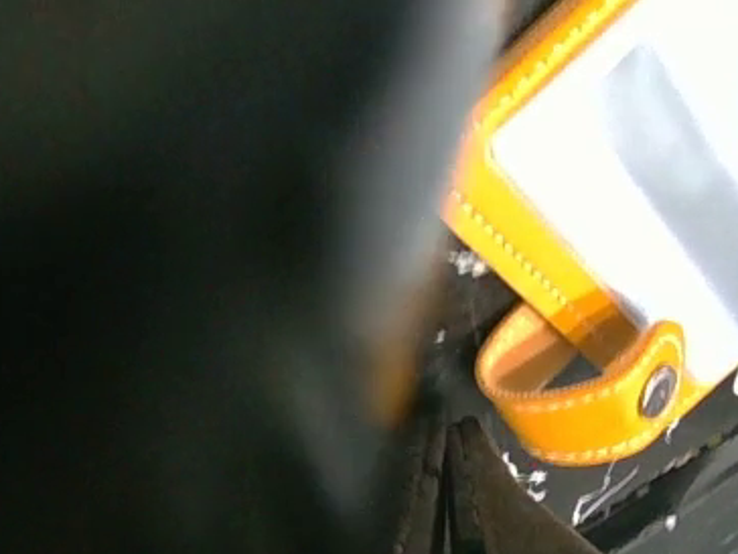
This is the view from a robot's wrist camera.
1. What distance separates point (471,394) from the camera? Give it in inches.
About 5.7 inches.
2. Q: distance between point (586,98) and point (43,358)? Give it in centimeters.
They're about 7.5 centimeters apart.
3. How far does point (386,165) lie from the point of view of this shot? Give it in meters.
That's 0.110 meters.
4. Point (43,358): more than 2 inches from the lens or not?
yes
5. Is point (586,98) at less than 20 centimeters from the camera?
yes
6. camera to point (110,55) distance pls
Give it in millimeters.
I'd say 89 millimeters.
